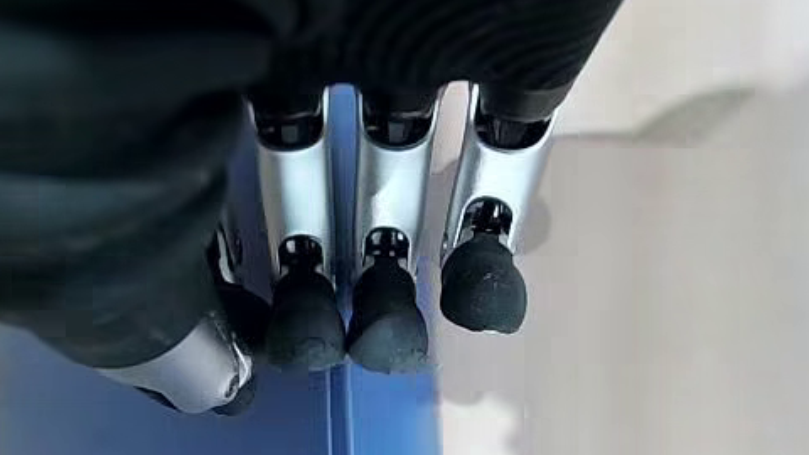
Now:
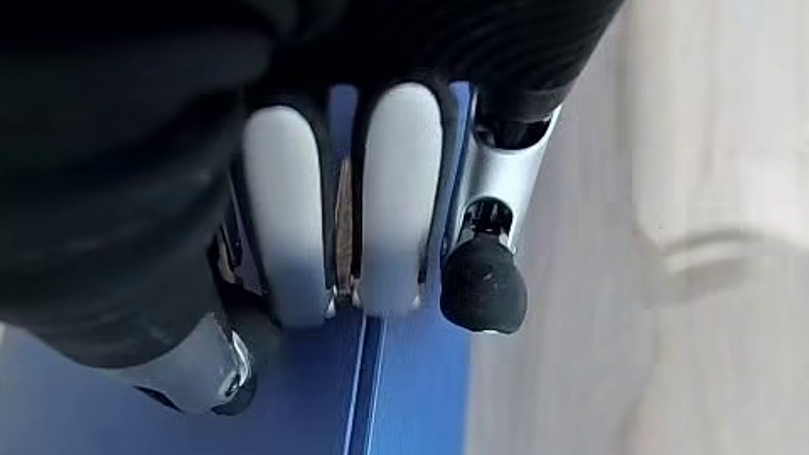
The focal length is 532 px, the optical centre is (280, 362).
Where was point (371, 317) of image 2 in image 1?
moved
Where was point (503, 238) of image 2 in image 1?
on the gripper
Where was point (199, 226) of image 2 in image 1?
on the gripper
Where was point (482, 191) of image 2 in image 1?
on the gripper
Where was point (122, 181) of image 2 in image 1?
on the gripper
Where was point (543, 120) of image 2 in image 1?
on the gripper
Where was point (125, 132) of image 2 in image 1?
on the gripper
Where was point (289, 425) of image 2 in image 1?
moved
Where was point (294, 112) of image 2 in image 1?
moved
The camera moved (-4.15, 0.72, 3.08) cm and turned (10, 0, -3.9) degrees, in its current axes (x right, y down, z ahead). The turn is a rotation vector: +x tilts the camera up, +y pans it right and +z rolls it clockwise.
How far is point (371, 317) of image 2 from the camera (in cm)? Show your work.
Same point in image 1: it moved, so can't triangulate
Estimated depth ≈ 10.6 cm
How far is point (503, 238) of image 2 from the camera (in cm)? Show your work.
Same point in image 1: it moves with the camera, so can't triangulate
Estimated depth ≈ 10.6 cm
